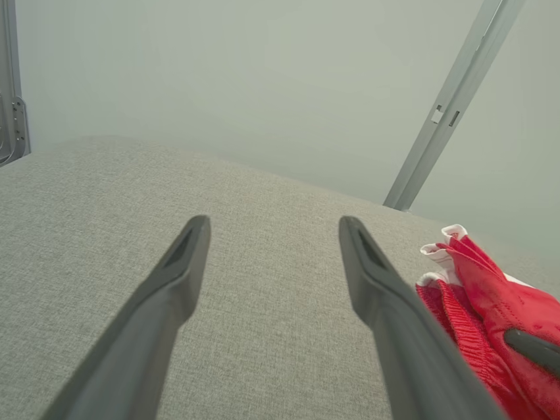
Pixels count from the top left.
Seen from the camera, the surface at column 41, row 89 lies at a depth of 0.68 metres.
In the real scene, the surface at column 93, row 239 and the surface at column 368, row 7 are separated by 0.60 metres, point to point.
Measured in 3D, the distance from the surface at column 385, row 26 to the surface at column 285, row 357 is 0.61 metres.
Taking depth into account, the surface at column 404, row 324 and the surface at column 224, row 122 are 0.69 metres apart.
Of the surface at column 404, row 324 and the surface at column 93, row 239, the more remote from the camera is the surface at column 93, row 239.
